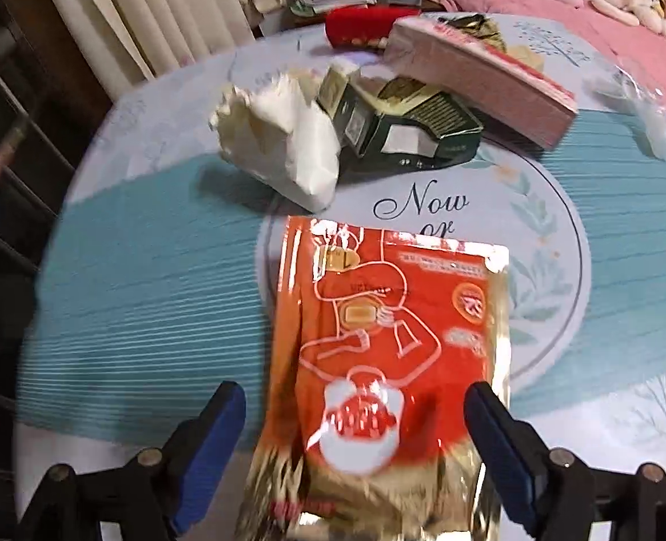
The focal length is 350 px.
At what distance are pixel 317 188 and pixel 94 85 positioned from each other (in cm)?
66.4

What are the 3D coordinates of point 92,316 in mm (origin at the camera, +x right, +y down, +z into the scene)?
(-183, 32, 218)

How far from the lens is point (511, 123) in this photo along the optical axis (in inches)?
7.84

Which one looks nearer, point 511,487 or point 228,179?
point 511,487

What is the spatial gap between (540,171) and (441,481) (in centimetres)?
20.3

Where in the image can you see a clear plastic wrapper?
[639,104]

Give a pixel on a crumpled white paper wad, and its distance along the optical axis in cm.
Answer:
[284,139], 16.8 cm

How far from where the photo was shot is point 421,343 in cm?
14.2

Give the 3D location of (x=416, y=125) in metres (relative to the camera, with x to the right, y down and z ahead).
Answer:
(0.049, -0.087, 0.193)

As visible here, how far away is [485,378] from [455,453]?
0.04m

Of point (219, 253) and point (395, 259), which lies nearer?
point (395, 259)

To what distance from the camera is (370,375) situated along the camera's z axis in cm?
13.0

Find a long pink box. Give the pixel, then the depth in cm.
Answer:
(479, 64), 18.3 cm

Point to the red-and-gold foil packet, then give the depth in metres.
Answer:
[387,373], 0.132 metres

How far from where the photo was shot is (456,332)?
5.80 inches

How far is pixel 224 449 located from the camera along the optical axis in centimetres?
9.0

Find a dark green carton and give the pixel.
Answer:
(410, 127)

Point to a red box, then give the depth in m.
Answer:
(359, 27), 0.286 m

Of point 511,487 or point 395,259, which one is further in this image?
point 395,259

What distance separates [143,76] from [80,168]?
301 millimetres

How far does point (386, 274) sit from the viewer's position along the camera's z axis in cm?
16.1

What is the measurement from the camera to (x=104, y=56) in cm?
44.2

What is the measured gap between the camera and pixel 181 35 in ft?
1.74
